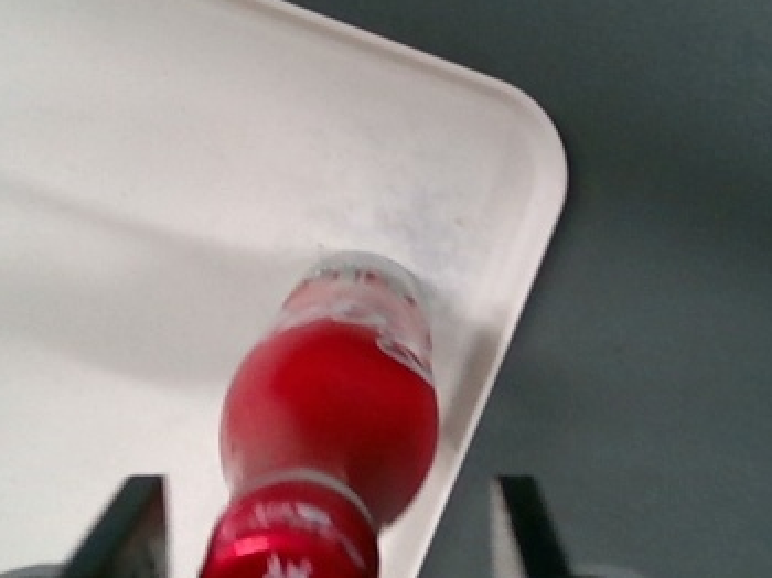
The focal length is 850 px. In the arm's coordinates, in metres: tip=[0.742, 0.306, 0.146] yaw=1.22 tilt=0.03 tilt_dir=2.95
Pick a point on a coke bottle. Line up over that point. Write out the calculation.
Coke bottle: pixel (327, 453)
Where the gripper would land: (319, 513)
Gap right in the image ≈ 0.001 m
Gap up in the image ≈ 0.007 m
Image right, in the arm's axes = (cos(yaw), sin(yaw)) = (cos(1.22), sin(1.22)) = (0.344, 0.939)
Image up, in the arm's axes = (-sin(yaw), cos(yaw)) = (-0.939, 0.344)
Move = gap right · image right + gap up · image up = 0.001 · (0.344, 0.939) + 0.007 · (-0.939, 0.344) = (-0.006, 0.003) m
New position = tip + move = (0.742, 0.306) + (-0.006, 0.003) = (0.736, 0.309) m
Length of the move = √((-0.006)² + 0.003²) = 0.007 m
Already lined up (within 0.02 m)? 0.007 < 0.02, so yes
